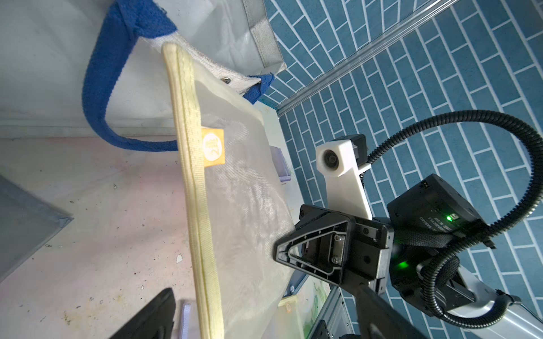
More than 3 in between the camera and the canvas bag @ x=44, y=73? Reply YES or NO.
YES
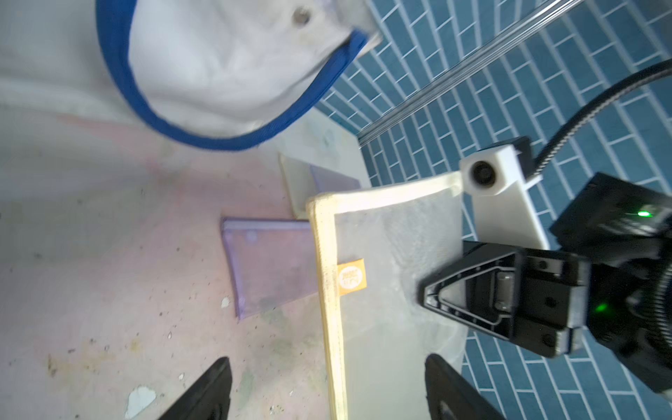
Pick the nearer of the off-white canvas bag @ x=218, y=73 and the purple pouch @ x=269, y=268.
off-white canvas bag
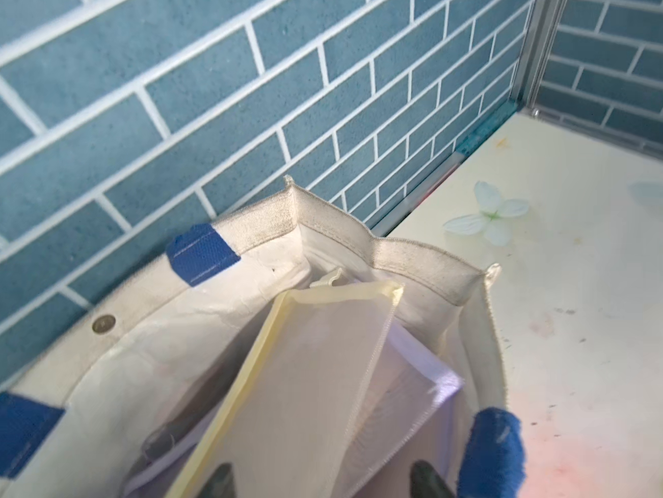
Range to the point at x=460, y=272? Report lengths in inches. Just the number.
7.7
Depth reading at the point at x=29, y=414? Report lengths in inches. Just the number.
7.4
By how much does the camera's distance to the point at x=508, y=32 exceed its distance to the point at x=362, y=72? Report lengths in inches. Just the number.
6.7
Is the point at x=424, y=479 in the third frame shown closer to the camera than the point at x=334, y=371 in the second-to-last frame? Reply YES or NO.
YES
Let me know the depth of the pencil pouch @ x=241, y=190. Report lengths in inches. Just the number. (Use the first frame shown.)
5.6
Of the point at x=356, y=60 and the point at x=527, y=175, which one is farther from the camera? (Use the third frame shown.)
point at x=527, y=175
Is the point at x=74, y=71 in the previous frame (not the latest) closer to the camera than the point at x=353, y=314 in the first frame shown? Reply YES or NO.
YES
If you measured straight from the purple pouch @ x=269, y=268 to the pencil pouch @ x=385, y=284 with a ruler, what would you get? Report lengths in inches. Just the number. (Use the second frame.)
8.5
